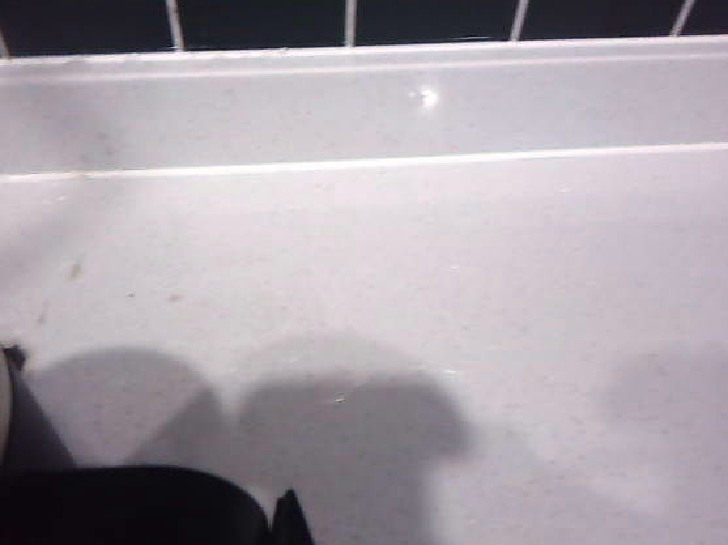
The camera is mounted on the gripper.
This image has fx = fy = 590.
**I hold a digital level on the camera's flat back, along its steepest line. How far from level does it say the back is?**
43°

